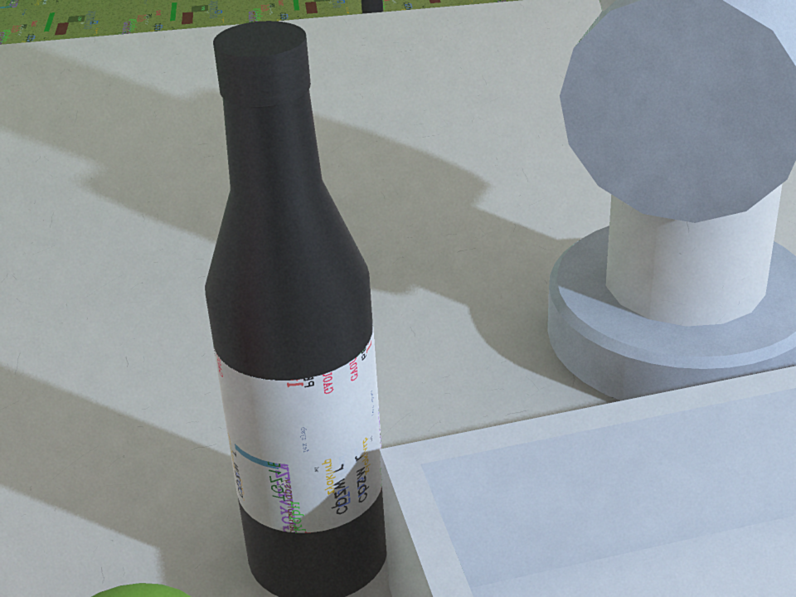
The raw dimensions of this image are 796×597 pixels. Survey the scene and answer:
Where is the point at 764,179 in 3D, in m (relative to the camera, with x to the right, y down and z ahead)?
(0.153, -0.050, 0.508)

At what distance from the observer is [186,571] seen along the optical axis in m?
0.513

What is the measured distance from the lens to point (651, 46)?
49.6cm

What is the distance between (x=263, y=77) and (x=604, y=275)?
288mm

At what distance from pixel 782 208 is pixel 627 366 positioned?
22.3cm

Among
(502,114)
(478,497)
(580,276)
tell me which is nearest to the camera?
(478,497)

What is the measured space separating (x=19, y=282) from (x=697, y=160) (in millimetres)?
400

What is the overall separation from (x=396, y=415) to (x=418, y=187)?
228mm

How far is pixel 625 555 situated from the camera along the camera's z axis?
0.505 metres

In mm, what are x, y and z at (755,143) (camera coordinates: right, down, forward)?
(147, -64, 501)

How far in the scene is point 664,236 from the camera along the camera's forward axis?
561 millimetres

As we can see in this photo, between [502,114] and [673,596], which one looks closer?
[673,596]

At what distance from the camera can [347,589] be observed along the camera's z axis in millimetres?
496

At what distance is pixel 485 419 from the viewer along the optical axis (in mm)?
587

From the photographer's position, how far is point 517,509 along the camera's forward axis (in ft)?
1.564

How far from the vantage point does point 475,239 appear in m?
0.724

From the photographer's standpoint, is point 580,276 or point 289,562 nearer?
point 289,562
